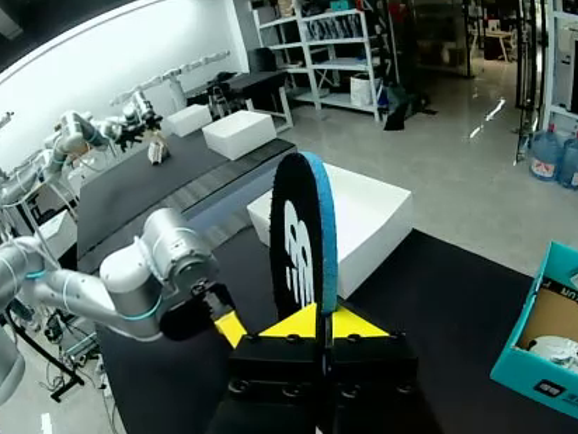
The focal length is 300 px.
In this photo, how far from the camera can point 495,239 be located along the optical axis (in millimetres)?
1558

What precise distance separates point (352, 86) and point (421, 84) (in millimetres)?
1639

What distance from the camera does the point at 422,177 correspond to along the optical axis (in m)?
2.279

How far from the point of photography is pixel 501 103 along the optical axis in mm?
3090

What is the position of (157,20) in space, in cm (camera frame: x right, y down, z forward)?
(-213.1, -291.8, 346.2)

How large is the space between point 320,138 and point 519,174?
2.259 metres

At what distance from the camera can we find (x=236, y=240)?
1.001m

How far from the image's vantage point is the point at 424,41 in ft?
14.712

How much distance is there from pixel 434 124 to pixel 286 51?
279.2cm

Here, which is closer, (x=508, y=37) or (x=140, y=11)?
(x=140, y=11)

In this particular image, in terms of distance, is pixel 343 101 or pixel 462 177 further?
pixel 343 101

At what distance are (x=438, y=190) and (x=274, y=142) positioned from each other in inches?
53.78

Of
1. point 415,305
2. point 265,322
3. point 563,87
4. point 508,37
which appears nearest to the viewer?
point 415,305

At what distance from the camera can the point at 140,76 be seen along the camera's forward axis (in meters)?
3.653

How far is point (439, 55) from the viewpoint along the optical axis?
4441mm

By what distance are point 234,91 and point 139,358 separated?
3267 millimetres

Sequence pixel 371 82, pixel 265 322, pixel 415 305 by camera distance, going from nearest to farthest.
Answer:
pixel 415 305 → pixel 265 322 → pixel 371 82

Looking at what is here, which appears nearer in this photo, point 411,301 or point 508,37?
point 411,301

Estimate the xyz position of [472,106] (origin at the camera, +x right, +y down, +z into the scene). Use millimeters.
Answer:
(2430, -1477, 3194)

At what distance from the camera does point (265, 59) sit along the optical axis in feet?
13.431

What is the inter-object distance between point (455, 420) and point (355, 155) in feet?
8.880

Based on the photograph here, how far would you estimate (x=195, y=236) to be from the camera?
0.500 m

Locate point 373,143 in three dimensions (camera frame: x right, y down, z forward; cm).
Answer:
(89.1, -77.1, 295.7)
